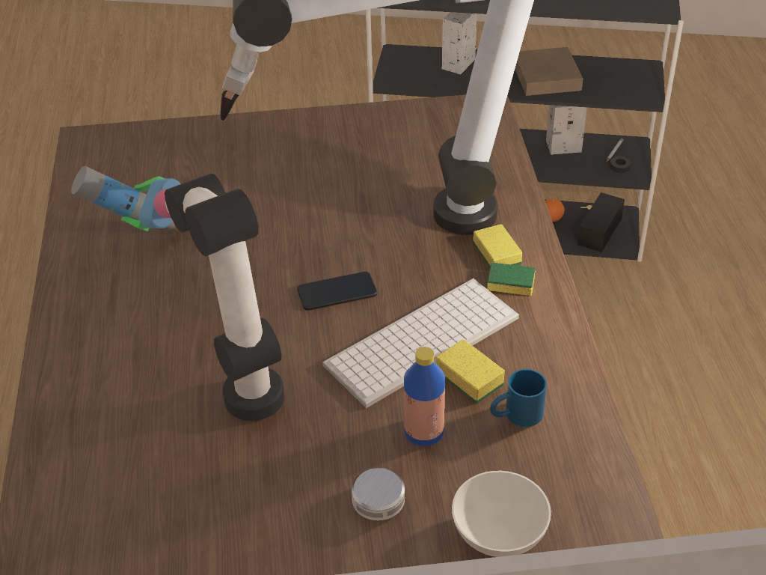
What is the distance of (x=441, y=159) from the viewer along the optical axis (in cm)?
232.2

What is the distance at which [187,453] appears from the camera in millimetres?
1943

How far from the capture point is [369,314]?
2.184 m

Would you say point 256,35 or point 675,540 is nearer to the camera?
point 675,540

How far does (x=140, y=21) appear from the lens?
4805 mm

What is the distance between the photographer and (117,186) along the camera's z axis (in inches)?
89.08

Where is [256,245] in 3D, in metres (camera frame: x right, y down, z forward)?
(-0.255, -0.084, 2.337)

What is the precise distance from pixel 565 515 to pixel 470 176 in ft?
2.387

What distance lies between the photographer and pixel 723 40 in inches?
181.42

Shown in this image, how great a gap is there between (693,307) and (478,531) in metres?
1.871

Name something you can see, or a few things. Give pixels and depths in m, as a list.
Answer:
- mug [523,398]: 1.925 m
- bottle [110,194]: 2.250 m

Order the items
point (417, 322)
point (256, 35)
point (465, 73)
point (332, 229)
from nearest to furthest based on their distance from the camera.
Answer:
point (256, 35)
point (417, 322)
point (332, 229)
point (465, 73)

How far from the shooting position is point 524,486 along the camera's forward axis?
1827mm

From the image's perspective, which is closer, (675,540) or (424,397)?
(675,540)

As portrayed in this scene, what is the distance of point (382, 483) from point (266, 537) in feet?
0.661

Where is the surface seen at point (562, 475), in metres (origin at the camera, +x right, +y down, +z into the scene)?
(0.294, 0.307, 1.895)

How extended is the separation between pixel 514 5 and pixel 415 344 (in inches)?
24.67

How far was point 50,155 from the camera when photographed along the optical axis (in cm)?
411.7
